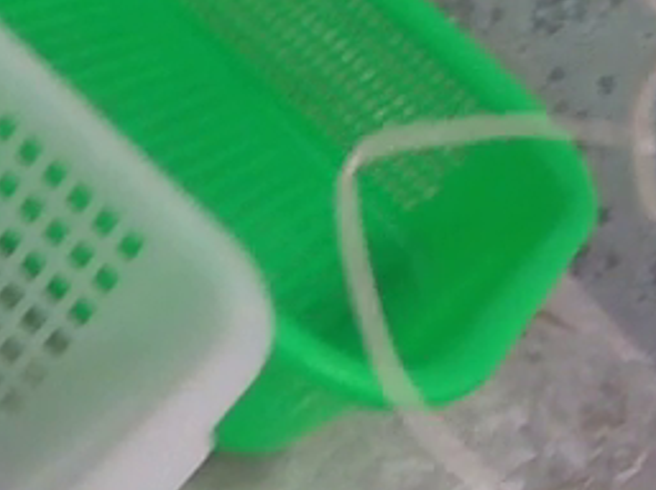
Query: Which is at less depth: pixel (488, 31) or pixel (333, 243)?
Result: Pixel (333, 243)
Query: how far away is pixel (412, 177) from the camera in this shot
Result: 52.3 centimeters
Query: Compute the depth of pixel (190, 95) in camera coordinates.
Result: 51.5 centimeters
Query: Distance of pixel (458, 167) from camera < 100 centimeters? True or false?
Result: True
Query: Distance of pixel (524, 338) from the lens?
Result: 54.1 centimeters
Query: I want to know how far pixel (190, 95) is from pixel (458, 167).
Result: 14.2 centimeters
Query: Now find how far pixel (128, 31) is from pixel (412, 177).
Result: 16.6 centimeters
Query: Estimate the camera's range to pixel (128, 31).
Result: 52.2 centimeters
